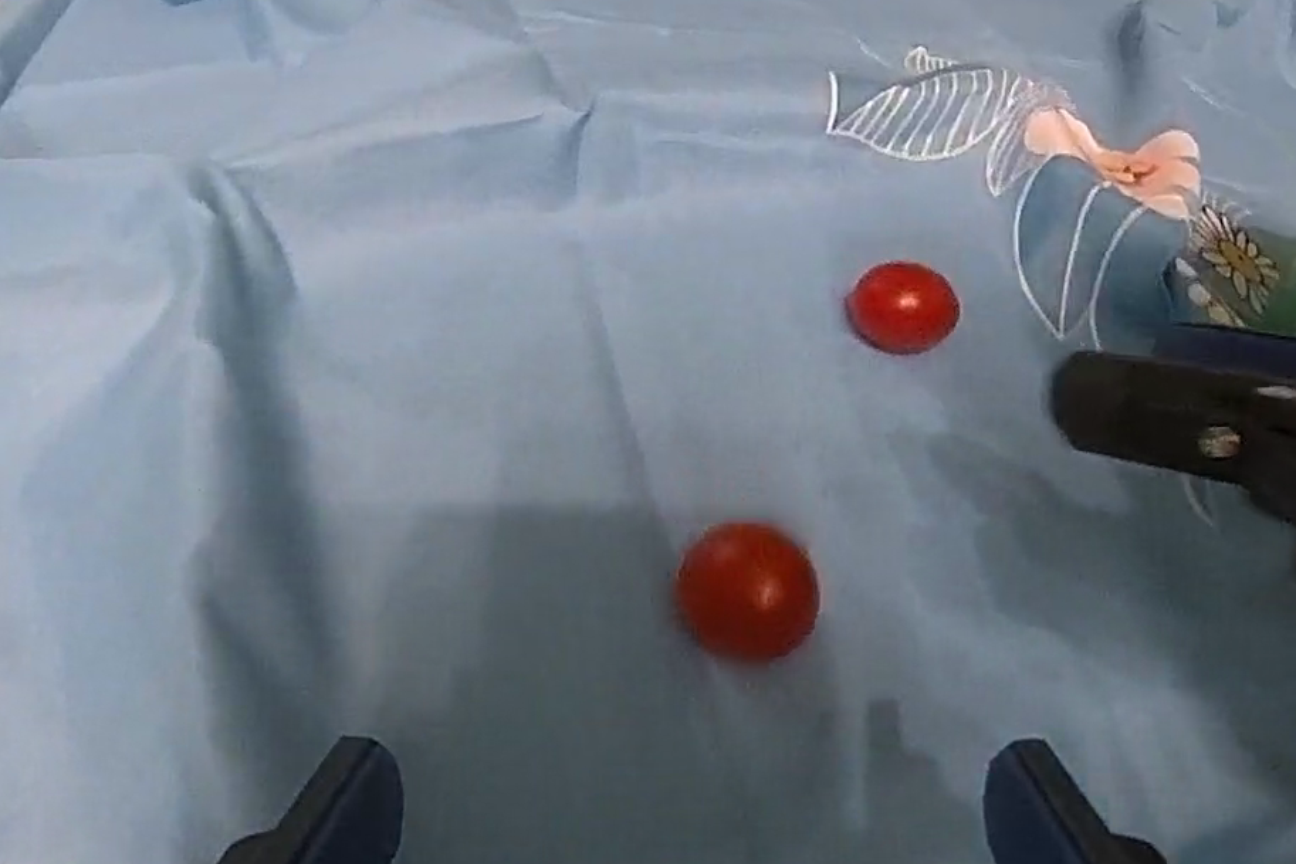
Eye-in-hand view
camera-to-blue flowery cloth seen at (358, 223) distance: 218 millimeters
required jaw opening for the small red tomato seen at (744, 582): 28 millimeters
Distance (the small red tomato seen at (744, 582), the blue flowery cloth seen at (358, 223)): 149 millimeters
